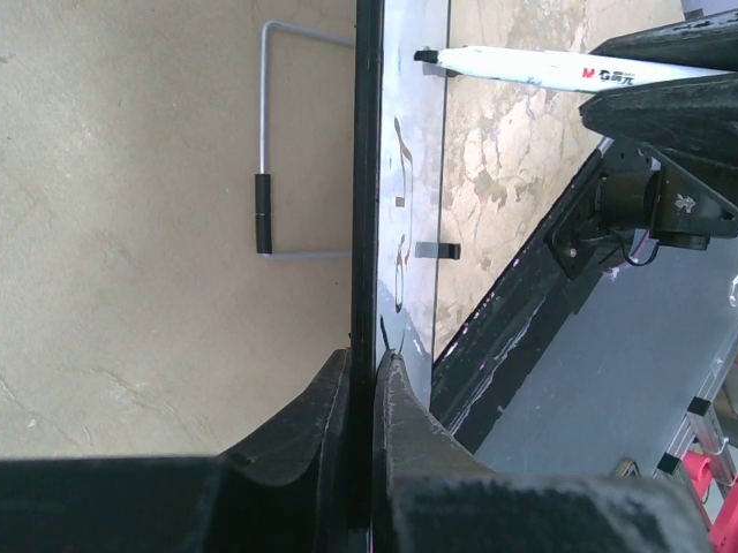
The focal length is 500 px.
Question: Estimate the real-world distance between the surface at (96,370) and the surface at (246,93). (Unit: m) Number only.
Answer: 0.194

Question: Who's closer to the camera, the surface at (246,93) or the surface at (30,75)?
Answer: surface at (30,75)

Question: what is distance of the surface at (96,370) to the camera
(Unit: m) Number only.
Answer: 0.301

